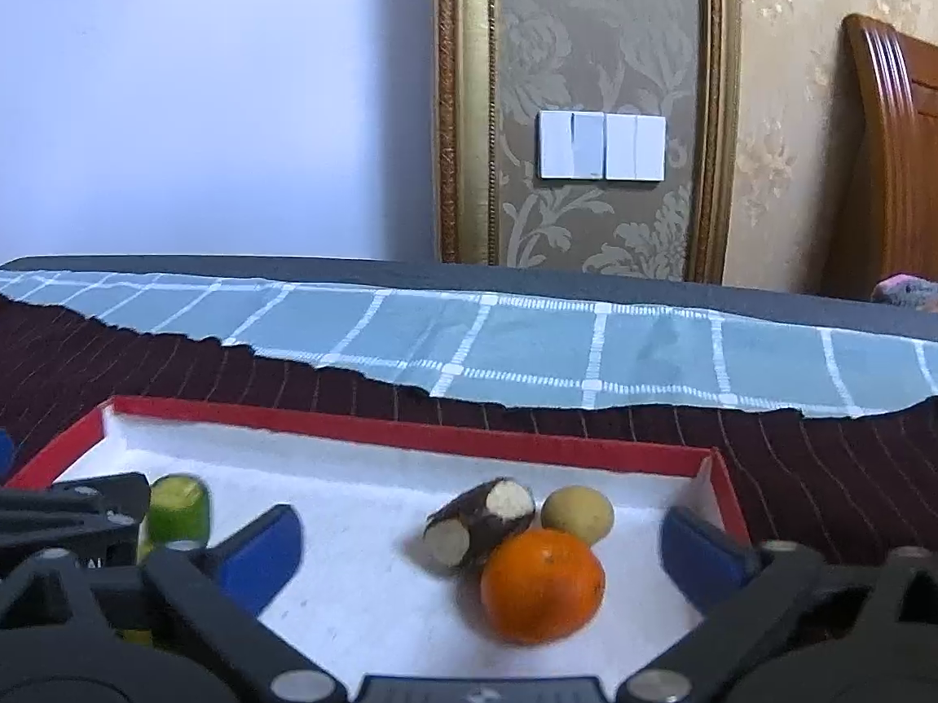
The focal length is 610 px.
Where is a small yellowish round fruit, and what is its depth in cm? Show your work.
Location: (577, 514)
Edges: (546, 499), (612, 526)
Size in pixels = √((612 - 546)² + (526 - 499)²) = 71 px
Actual size ≈ 2.9 cm
Distance = focal length × actual size / size in pixels = 610 × 2.9 / 71 = 24.9 cm
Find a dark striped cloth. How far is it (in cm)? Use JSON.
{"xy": [827, 467], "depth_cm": 28.9}
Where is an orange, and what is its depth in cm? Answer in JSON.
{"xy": [542, 586], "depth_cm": 19.4}
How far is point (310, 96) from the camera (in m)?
0.789
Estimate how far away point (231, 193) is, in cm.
84.2
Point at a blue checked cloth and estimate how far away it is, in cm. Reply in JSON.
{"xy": [542, 344], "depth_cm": 43.0}
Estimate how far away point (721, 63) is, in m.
0.709
